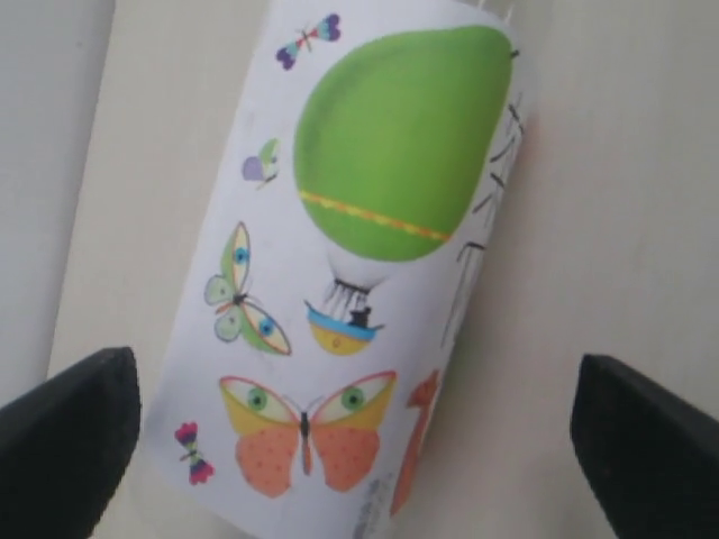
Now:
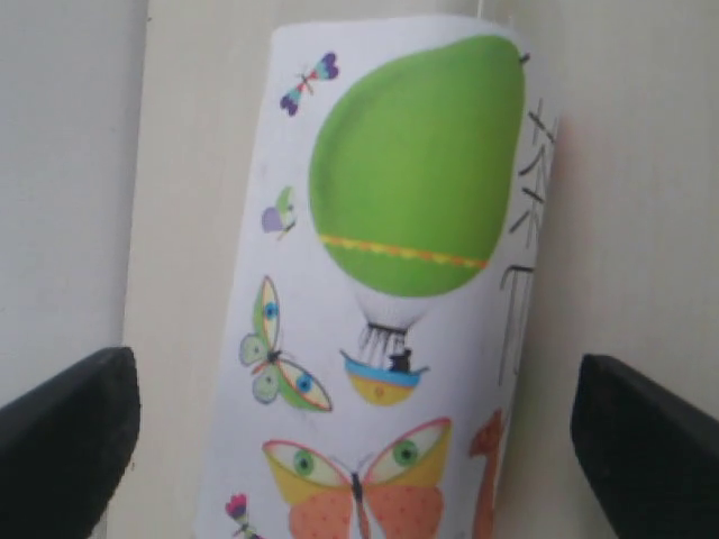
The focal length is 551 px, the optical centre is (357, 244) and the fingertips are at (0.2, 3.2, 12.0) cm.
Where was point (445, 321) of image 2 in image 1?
[406, 286]
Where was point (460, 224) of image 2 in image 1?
[432, 198]
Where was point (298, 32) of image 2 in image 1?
out of view
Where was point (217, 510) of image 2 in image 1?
[167, 436]
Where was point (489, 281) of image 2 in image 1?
[449, 254]
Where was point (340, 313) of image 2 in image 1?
[309, 267]
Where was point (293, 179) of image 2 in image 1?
[280, 132]
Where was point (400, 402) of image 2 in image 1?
[354, 353]
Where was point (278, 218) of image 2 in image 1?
[259, 168]
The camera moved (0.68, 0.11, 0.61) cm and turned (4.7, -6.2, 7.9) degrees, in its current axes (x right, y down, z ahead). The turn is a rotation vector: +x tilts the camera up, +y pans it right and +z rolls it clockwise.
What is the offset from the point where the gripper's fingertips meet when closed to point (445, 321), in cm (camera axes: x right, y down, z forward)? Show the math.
Match in image 1: (406, 286)
Lens distortion: small
With the camera's turn undone = (406, 286) rotated by (-4.7, 6.2, -7.9) degrees = (476, 321)
Disparity in x = 476 - 445 = 31 px
Pixels from centre = 476 - 357 = 119 px
Depth = (focal length * move right - pixels from centre * move ahead) / disparity = (551 * 0.68 - 119 * 0.61) / 31 = (374.68 - 72.59) / 31 = 302.09 / 31 = 9.7 cm
Right of the camera = (x - centre x) * depth / focal length = (445 - 357) * 9.7 / 551 = 1.5 cm
Down from the camera = (y - centre y) * depth / focal length = (321 - 244) * 9.7 / 551 = 1.4 cm
From the fingertips = (right, down, depth) - fingertips = (1.5, 1.4, 9.7) - (0.2, 3.2, 12.0) = (1.3, -1.8, -2.3) cm
Between the fingers? no
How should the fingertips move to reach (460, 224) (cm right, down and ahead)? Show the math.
Match in image 1: (432, 198)
Lens distortion: small
With the camera's turn undone = (432, 198) rotated by (-4.7, 6.2, -7.9) degrees = (489, 229)
Disparity in x = 489 - 460 = 29 px
Pixels from centre = 489 - 357 = 132 px
Depth = (focal length * move right - pixels from centre * move ahead) / disparity = (551 * 0.68 - 132 * 0.61) / 29 = (374.68 - 80.52) / 29 = 294.16 / 29 = 10.1 cm
Right of the camera = (x - centre x) * depth / focal length = (460 - 357) * 10.1 / 551 = 1.9 cm
Down from the camera = (y - centre y) * depth / focal length = (224 - 244) * 10.1 / 551 = -0.4 cm
From the fingertips = (right, down, depth) - fingertips = (1.9, -0.4, 10.1) - (0.2, 3.2, 12.0) = (1.7, -3.6, -1.9) cm
Between the fingers? no
